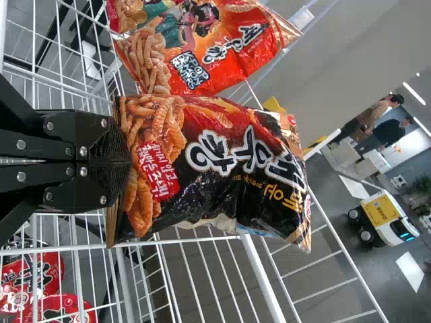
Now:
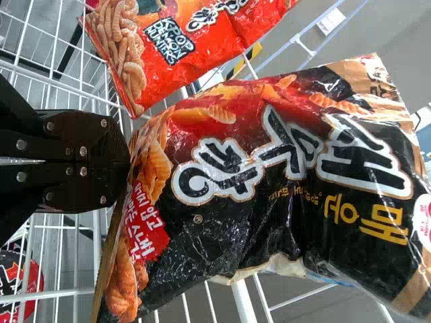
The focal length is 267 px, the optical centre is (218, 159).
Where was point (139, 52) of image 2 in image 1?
[166, 78]
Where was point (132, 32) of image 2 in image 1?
[161, 62]
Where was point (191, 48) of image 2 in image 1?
[206, 77]
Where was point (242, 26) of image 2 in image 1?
[245, 61]
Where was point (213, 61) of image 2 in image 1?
[222, 86]
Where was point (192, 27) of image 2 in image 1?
[207, 60]
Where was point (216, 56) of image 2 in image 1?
[224, 83]
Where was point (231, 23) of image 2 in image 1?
[236, 58]
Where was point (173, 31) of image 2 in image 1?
[192, 62]
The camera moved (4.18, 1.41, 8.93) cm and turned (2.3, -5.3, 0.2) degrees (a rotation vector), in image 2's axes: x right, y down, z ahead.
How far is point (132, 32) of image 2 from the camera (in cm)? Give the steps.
In image 1: (161, 62)
Lens distortion: small
Corrected for the turn = (161, 62) rotated by (-2.3, 5.3, -0.2) degrees = (187, 75)
Shift in x = 187 - 132 = 55 px
Pixels from centre = 187 - 218 = -31 px
Depth = (focal length · move right - pixels from centre · move ahead) / shift = (267 · 4.18 - (-31) · 8.93) / 55 = (1116.06 - (-276.83)) / 55 = 1392.89 / 55 = 25.3 cm
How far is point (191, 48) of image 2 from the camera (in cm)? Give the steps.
In image 1: (206, 77)
Lens distortion: small
Corrected for the turn = (206, 77) rotated by (-2.3, 5.3, -0.2) degrees = (230, 89)
Shift in y = 89 - 48 = 41 px
Pixels from centre = 89 - 159 = -70 px
Depth = (focal length · move down - pixels from centre · move ahead) / shift = (267 · 1.41 - (-70) · 8.93) / 41 = (376.47 - (-625.1)) / 41 = 1001.57 / 41 = 24.4 cm
